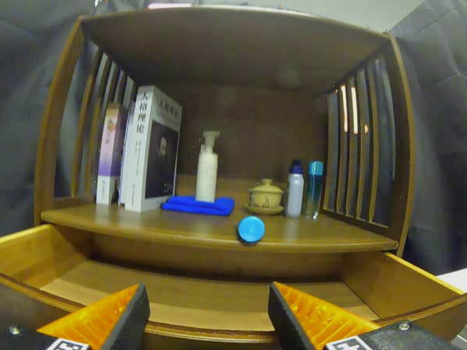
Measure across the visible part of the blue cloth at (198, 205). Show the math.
Real size ~ 14.4 cm
Opposite edges: (162, 204), (233, 206)
Apparent size = sqrt((233 - 162)**2 + (206 - 204)**2) = 71 px
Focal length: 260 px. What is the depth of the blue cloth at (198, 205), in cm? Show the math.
Distance = focal length * real size / apparent size = 260 * 14.4 / 71 = 52.7 cm
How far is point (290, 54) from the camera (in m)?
0.438
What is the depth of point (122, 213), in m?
0.427
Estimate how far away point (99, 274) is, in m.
0.372
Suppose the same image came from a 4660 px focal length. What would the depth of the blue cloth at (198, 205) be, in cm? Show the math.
Distance = focal length * real size / apparent size = 4660 * 14.4 / 71 = 945.1 cm
